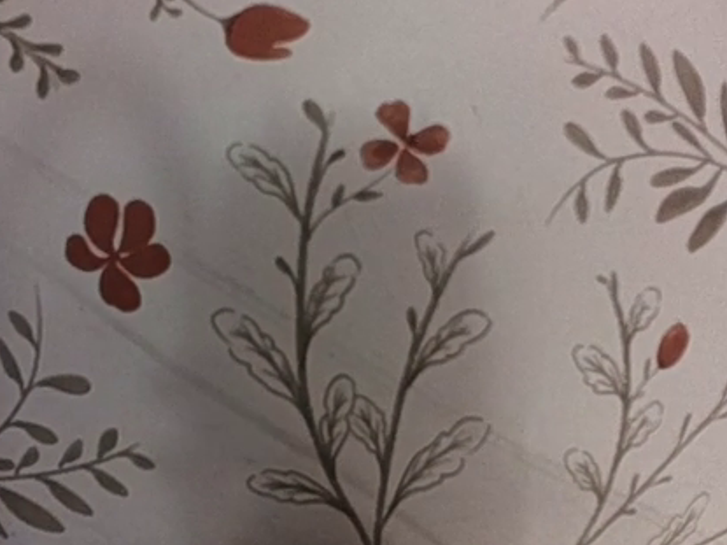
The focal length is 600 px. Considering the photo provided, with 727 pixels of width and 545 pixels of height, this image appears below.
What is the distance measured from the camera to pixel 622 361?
91 millimetres

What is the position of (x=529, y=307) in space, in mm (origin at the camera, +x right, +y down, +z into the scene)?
(25, 5, 89)

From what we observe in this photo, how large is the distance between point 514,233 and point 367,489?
46 mm

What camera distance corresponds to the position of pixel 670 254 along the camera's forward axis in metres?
0.089

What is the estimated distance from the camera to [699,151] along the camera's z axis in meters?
0.088

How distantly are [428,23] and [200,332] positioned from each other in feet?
0.188

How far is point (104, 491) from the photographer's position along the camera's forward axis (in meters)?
0.089

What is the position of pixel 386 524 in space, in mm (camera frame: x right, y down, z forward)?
(4, 41, 92)

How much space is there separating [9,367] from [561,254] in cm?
9.0

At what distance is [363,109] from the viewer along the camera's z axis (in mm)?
84

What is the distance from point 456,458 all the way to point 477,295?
2.6 centimetres

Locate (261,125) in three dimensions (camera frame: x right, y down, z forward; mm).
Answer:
(-14, -21, 84)

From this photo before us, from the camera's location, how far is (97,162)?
3.26 inches

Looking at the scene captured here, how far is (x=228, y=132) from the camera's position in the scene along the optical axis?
0.084 meters

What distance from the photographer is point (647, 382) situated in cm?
9.2

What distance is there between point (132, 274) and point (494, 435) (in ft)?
0.202

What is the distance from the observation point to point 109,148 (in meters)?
0.083
